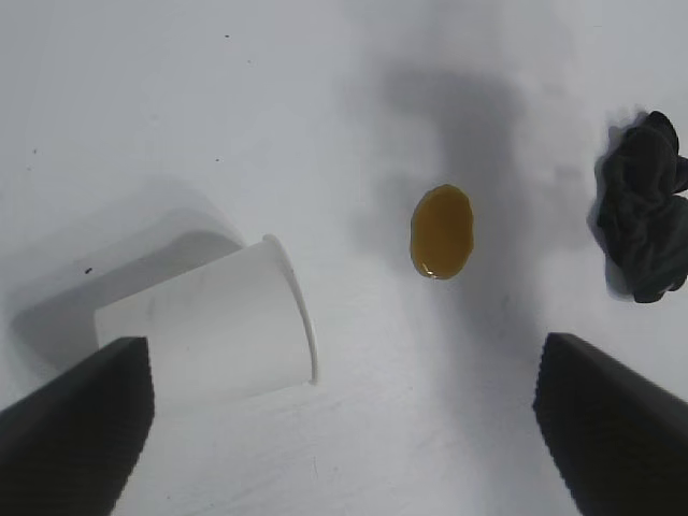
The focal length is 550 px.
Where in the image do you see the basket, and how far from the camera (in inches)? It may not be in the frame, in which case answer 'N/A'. N/A
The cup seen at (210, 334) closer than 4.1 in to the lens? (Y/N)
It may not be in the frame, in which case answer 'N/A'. N
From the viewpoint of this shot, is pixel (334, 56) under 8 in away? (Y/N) N
